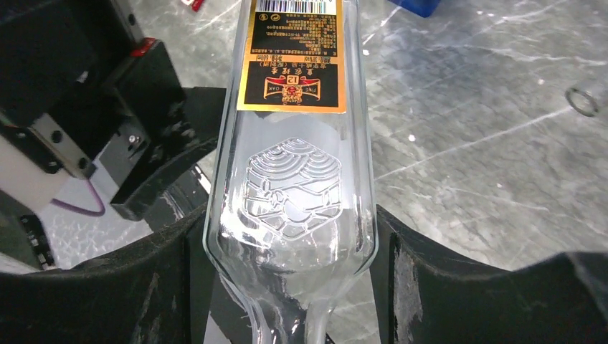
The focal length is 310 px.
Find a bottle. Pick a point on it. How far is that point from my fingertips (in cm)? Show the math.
Where the fingertips would meet: at (297, 209), depth ≈ 14.9 cm
Bottle: at (290, 240), depth ≈ 11.0 cm
Ahead = object depth − fingertip depth = 11.0 − 14.9 = -3.9 cm
Right of the fingertips ≈ -0.1 cm
Down from the fingertips ≈ 0.6 cm
Distance = √(ahead² + right² + down²) = √((-3.9)² + (-0.1)² + 0.6²) = 3.9 cm
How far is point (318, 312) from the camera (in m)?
0.117
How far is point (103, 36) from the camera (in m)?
0.167
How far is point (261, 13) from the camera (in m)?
0.146
